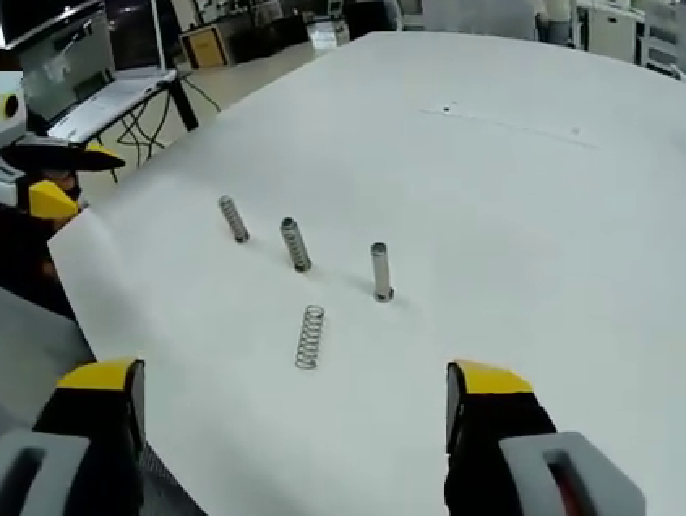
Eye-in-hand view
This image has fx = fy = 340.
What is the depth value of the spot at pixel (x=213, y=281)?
0.335 m

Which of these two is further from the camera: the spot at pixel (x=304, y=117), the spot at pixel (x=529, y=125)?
the spot at pixel (x=304, y=117)

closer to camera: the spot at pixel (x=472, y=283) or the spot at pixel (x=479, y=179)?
the spot at pixel (x=472, y=283)

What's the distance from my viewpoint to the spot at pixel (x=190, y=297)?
0.324 m

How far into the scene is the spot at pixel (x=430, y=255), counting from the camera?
0.314 m

